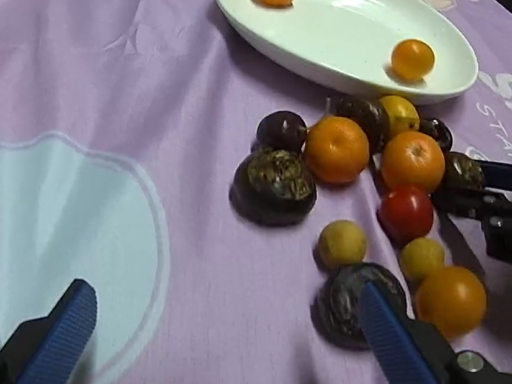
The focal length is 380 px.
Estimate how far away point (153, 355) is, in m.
0.14
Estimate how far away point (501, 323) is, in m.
0.16
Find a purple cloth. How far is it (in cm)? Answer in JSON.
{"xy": [72, 128], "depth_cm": 22.4}
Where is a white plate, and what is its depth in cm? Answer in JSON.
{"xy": [337, 35], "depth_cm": 32.8}
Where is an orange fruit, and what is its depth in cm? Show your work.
Location: (337, 151)
Edge pixels: (336, 116), (336, 183)
Apparent span = 183 − 116 = 67 px
Actual span ≈ 3.8 cm
Depth = focal length × actual span / apparent span = 380 × 3.8 / 67 = 21.6 cm
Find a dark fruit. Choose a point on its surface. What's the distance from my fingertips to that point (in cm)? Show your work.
Where the fingertips would meet: at (225, 278), depth ≈ 13.1 cm
Dark fruit: at (272, 190), depth ≈ 18.6 cm
Ahead = object depth − fingertip depth = 18.6 − 13.1 = 5.5 cm
Right of the fingertips ≈ 2.3 cm
Down from the fingertips ≈ -2.9 cm
Total distance = √(ahead² + right² + down²) = √(5.5² + 2.3² + (-2.9)²) = 6.6 cm
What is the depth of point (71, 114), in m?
0.23
